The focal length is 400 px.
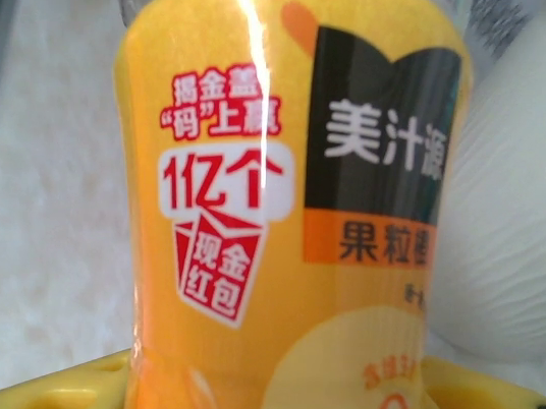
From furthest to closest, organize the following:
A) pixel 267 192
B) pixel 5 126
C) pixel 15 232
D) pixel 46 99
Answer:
pixel 46 99, pixel 5 126, pixel 15 232, pixel 267 192

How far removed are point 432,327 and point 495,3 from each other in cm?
56.2

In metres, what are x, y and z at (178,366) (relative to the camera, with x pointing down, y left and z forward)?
(0.025, 0.015, 0.061)

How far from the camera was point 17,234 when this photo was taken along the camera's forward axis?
1.098 feet

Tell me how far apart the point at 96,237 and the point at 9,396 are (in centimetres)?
31.0

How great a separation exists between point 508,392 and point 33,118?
0.46 meters

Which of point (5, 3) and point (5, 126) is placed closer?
point (5, 126)

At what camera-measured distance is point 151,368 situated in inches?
2.51

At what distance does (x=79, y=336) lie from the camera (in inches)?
12.01

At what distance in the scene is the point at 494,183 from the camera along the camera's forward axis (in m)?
0.29

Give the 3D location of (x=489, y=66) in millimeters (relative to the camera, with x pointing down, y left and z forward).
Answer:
(-230, -360, 680)

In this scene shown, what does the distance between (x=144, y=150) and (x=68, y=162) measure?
37.2 cm

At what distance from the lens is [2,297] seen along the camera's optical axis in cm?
30.4

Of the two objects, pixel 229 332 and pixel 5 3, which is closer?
pixel 229 332

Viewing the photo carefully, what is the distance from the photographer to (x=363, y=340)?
6.1cm

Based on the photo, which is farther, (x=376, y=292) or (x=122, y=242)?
(x=122, y=242)

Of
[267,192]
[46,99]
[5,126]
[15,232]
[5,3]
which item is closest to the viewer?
[267,192]

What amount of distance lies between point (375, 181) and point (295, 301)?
21 mm

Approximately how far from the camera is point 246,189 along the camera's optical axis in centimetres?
5.8

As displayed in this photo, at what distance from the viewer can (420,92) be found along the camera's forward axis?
64 mm

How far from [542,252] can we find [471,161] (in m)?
0.08

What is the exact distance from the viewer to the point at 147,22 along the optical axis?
63 millimetres

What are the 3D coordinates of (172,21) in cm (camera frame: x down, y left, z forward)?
(-2.7, 1.5, 6.0)
